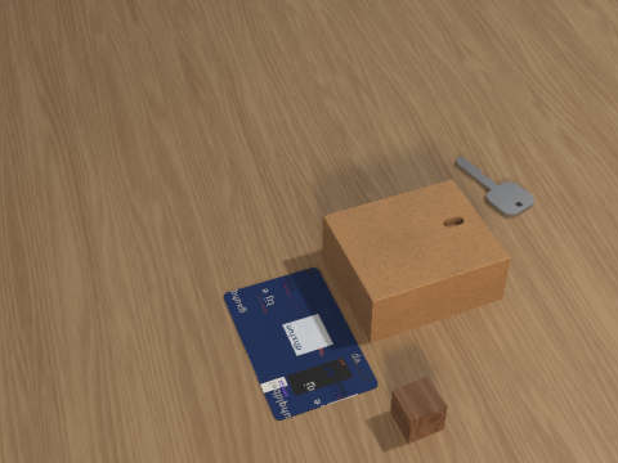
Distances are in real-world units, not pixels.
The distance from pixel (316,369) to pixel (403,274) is 6.4 centimeters.
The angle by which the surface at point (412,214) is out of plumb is 90 degrees.
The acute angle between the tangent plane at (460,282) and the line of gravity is 0 degrees.
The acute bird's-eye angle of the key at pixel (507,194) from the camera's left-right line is 53 degrees.
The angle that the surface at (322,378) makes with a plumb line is 90 degrees.
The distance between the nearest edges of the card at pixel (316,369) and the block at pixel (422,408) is 1.6 centimeters.
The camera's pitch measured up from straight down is 45 degrees.
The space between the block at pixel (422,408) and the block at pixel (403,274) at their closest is 4.2 centimeters.
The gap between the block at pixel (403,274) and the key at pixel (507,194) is 2.9 centimeters.
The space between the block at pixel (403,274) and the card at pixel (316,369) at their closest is 0.6 centimeters.
